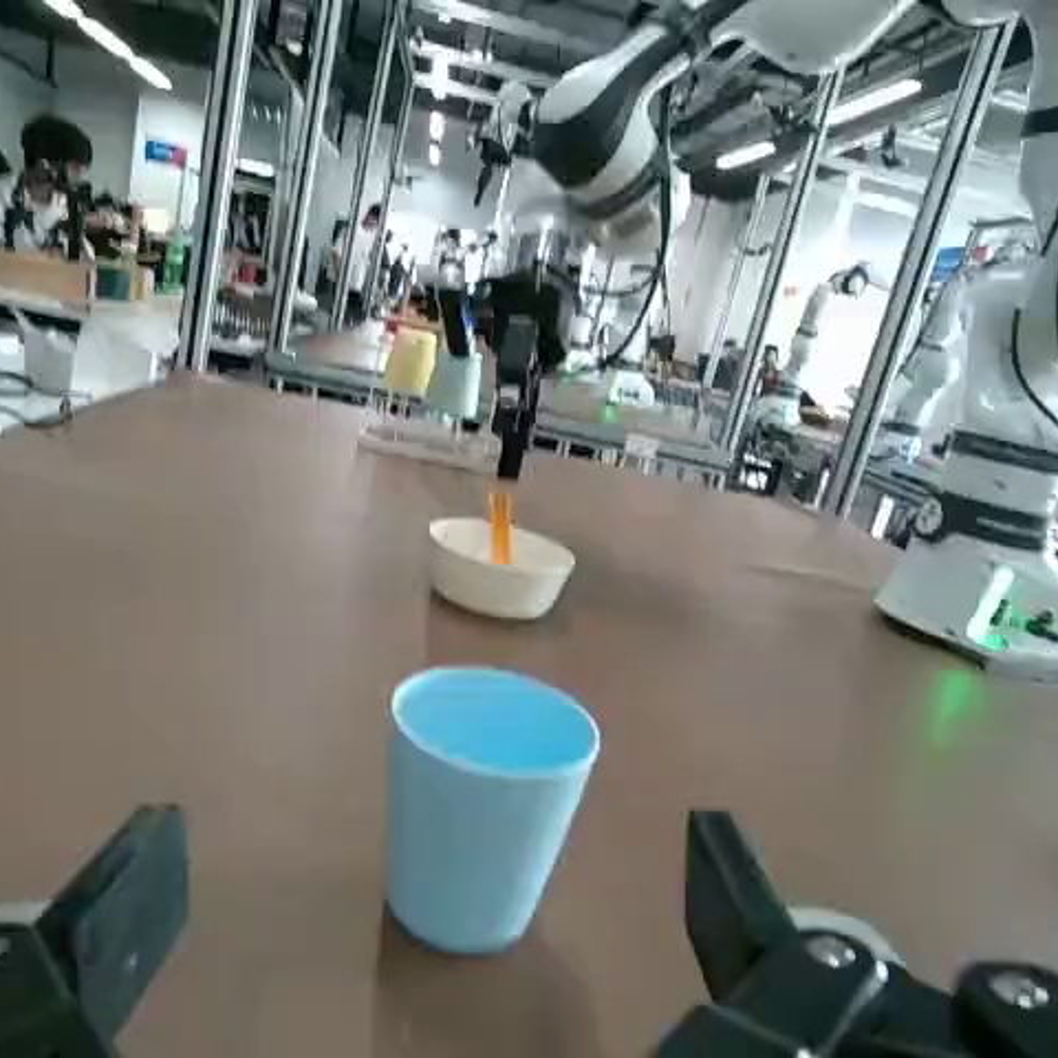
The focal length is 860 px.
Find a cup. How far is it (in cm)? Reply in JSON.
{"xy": [488, 805], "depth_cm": 28.5}
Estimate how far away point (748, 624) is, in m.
0.778
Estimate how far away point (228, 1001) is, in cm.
27.0
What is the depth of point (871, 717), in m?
0.624
